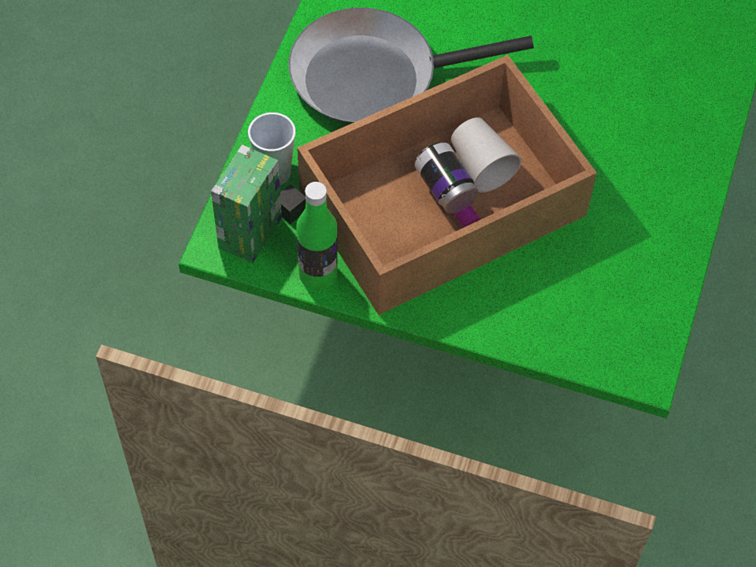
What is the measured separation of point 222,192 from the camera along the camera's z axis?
2.349 metres

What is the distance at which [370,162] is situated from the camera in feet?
8.418

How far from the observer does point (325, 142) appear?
245.0 cm

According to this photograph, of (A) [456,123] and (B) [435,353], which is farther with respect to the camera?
(B) [435,353]

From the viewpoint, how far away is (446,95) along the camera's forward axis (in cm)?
252.3

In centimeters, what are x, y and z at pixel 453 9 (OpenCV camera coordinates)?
(13.0, -47.2, 274.3)

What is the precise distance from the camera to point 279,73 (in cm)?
266.6

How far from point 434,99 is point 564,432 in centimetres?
93.3

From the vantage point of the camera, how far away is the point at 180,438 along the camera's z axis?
7.848 feet

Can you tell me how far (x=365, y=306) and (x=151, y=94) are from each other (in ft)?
4.360

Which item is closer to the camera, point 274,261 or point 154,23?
point 274,261

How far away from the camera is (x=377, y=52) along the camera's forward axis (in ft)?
8.817

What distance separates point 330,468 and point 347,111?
63.9cm

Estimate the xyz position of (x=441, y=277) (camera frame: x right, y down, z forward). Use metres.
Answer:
(0.097, -0.009, 2.442)

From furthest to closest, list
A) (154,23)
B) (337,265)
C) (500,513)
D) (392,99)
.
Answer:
(154,23)
(392,99)
(337,265)
(500,513)

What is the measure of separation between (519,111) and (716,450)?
96.3 cm

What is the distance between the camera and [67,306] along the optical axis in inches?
130.09
